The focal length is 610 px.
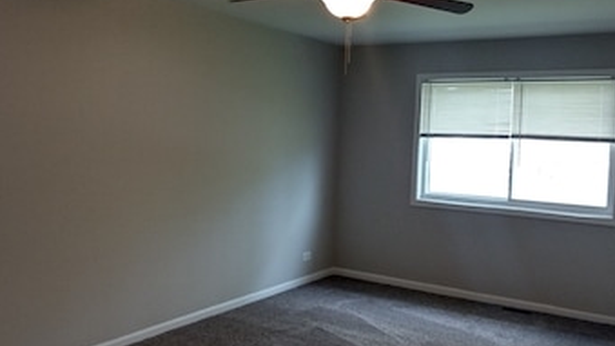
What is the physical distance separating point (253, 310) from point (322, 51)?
2.56 meters

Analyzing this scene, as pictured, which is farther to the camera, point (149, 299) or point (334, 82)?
point (334, 82)

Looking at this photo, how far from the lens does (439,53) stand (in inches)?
222

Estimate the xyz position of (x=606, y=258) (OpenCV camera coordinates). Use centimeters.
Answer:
(247, 71, 485)

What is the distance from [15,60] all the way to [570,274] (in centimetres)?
440

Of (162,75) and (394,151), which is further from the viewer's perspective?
(394,151)

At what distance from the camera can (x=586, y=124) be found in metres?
4.94

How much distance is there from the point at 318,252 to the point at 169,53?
2.67 m

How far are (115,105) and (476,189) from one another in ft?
10.7

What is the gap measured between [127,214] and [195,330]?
102 cm

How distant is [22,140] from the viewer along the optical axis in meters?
3.67

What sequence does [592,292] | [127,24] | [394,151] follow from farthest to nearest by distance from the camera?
[394,151]
[592,292]
[127,24]

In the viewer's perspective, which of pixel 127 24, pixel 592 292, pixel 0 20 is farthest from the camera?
pixel 592 292

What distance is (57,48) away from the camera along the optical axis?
3.79 metres

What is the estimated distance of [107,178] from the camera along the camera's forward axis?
13.6 ft

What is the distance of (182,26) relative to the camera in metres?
4.53

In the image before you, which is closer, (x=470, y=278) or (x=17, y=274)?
(x=17, y=274)

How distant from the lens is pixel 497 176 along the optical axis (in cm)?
547

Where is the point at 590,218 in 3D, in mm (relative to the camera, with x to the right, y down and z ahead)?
(2362, 380, 4901)

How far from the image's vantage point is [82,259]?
4.05 metres

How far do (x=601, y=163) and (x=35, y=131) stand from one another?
422 centimetres

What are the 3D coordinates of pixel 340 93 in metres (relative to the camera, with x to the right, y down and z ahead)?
(0.35, -0.83, 6.28)

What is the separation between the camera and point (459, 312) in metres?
5.12
